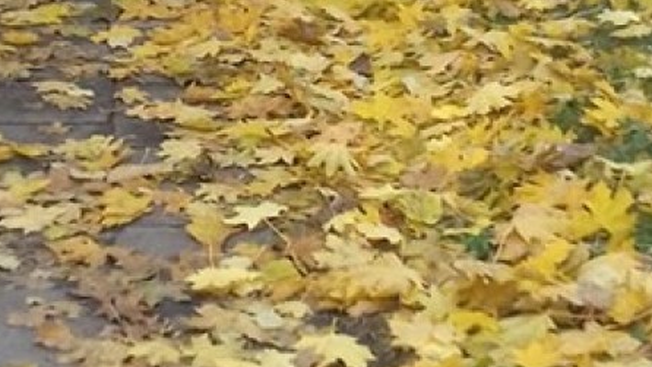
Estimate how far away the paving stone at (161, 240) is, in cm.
479.7
